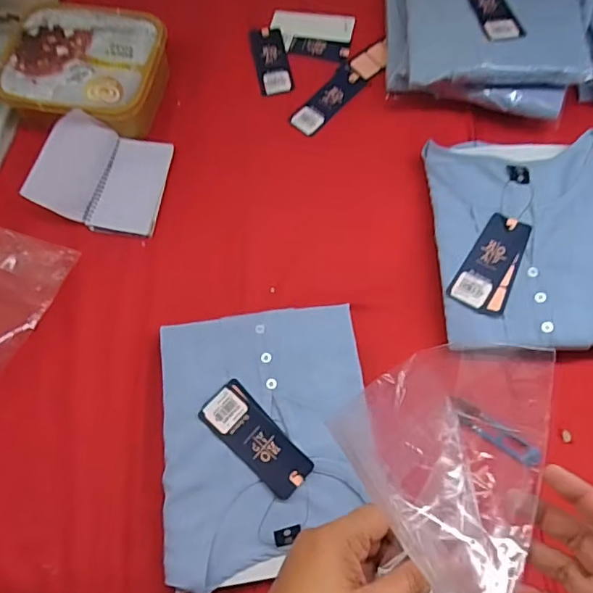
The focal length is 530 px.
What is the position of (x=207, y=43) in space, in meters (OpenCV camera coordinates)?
(-0.131, -0.374, 0.780)

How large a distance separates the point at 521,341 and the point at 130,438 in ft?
1.382

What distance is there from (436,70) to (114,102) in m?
0.397

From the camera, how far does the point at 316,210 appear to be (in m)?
0.679

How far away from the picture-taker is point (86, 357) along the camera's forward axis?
0.576 meters

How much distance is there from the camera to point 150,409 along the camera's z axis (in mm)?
564

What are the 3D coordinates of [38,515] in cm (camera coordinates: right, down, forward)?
(-25.9, 21.9, 52.8)

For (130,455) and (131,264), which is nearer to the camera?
(130,455)

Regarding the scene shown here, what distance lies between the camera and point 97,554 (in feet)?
1.684

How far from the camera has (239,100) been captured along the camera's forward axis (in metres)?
0.736

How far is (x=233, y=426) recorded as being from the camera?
0.527m

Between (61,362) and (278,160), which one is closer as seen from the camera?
(61,362)

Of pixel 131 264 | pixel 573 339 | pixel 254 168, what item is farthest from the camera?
pixel 254 168

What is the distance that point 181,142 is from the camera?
70.7cm

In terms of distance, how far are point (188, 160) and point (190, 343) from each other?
0.272m

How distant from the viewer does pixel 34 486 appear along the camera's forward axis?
0.537 m

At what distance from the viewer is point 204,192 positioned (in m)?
0.684

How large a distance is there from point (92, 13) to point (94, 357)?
18.79 inches

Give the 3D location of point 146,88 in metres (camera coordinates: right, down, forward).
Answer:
(-0.194, -0.268, 0.679)

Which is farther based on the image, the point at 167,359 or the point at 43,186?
the point at 43,186

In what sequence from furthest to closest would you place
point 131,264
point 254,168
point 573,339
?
point 254,168, point 131,264, point 573,339

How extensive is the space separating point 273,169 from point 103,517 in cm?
45.4

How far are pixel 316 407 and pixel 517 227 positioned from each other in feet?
1.001
